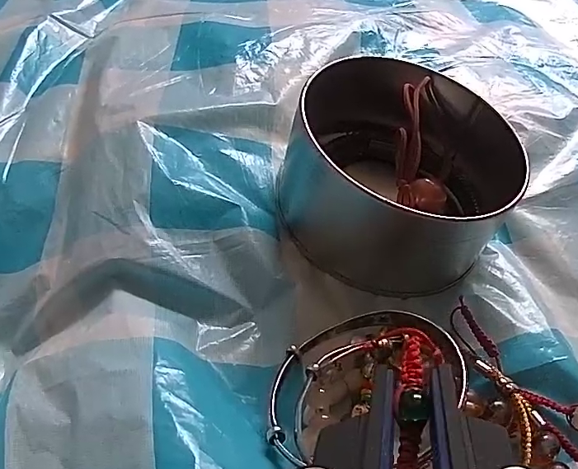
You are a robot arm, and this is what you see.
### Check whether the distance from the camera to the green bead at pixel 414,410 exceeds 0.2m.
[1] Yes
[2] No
2

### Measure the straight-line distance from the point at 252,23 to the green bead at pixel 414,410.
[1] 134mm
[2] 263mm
2

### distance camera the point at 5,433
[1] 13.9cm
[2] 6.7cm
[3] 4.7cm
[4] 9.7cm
1

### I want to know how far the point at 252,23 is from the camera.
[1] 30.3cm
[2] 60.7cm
1

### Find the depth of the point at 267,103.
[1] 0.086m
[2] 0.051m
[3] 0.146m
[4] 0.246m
4

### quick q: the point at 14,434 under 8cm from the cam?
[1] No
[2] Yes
1

